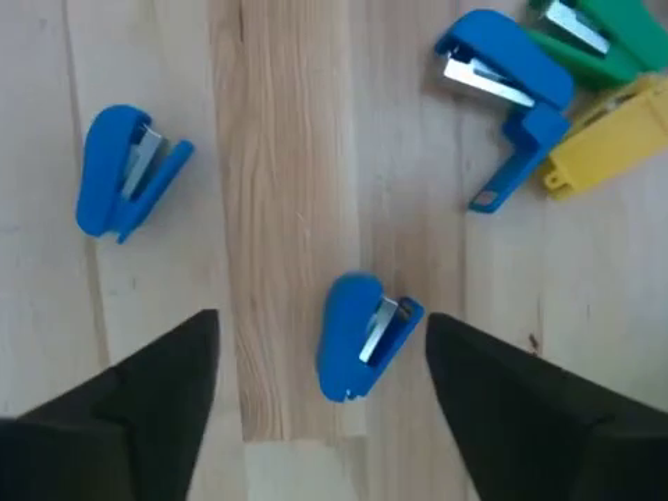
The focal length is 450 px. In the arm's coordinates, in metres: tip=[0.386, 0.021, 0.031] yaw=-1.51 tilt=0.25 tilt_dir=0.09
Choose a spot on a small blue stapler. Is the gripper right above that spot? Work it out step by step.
Small blue stapler: pixel (362, 334)
Spot straight below the gripper: (314, 294)
Error right in the image ≈ 0.015 m
Error up in the image ≈ -0.011 m
Image right, in the arm's axes = (cos(yaw), sin(yaw)) = (cos(-1.51), sin(-1.51)) = (0.061, -0.998)
Image up, in the arm's axes = (-sin(yaw), cos(yaw)) = (0.998, 0.061)
Move = error right · image right + error up · image up = 0.015 · (0.061, -0.998) + (-0.011) · (0.998, 0.061) = (-0.010, -0.016) m
Target = tip + move = (0.386, 0.021) + (-0.010, -0.016) = (0.376, 0.005) m
Distance to move = √((-0.010)² + (-0.016)²) = 0.019 m
Lined up (within 0.02 m)? 0.019 < 0.02, so yes
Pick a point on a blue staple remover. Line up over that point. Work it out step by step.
Blue staple remover: pixel (504, 85)
Spot straight below the gripper: (314, 294)
Error right in the image ≈ 0.053 m
Error up in the image ≈ 0.063 m
Image right, in the arm's axes = (cos(yaw), sin(yaw)) = (cos(-1.51), sin(-1.51)) = (0.061, -0.998)
Image up, in the arm's axes = (-sin(yaw), cos(yaw)) = (0.998, 0.061)
Move = error right · image right + error up · image up = 0.053 · (0.061, -0.998) + 0.063 · (0.998, 0.061) = (0.066, -0.049) m
Target = tip + move = (0.386, 0.021) + (0.066, -0.049) = (0.452, -0.028) m
Distance to move = √(0.066² + (-0.049)²) = 0.082 m
Lined up to begin with (within 0.02 m)? 0.082 ≥ 0.02, so no
